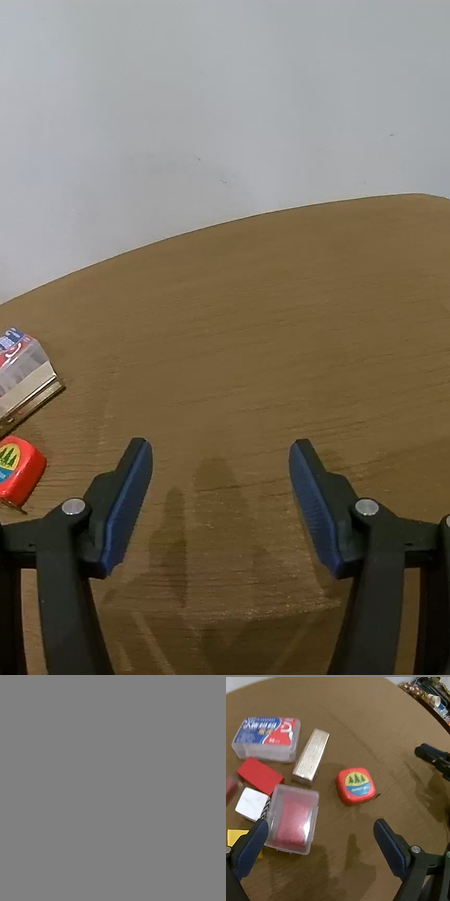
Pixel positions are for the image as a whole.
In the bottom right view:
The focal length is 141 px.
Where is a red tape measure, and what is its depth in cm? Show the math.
Pixel: (355, 785)
Edge pixels: (350, 768), (360, 803)
Size in the image = √((360 − 350)² + (803 − 768)²) = 36 px
Actual size ≈ 4.3 cm
Depth = focal length × actual size / size in the image = 141 × 4.3 / 36 = 16.8 cm
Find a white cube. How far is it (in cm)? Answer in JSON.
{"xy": [251, 804], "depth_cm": 12.4}
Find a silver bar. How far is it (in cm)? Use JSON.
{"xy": [311, 756], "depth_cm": 16.7}
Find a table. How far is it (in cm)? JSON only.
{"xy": [367, 706], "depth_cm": 26.8}
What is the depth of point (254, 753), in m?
0.16
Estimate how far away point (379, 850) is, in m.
0.14
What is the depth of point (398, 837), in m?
0.08
